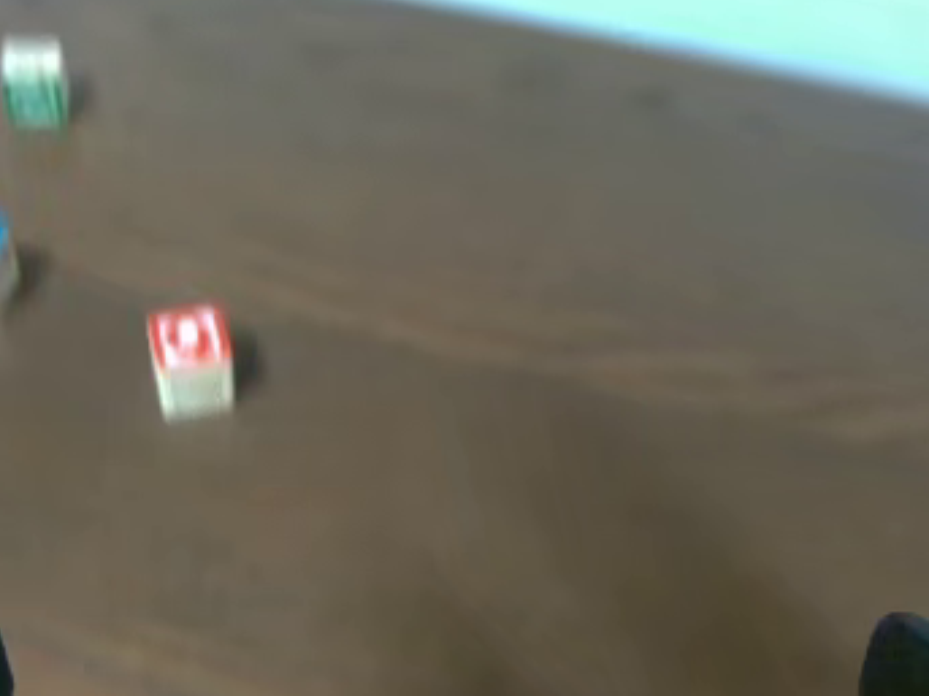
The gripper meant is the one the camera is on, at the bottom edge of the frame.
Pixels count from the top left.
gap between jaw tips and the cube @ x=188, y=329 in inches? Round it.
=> 11
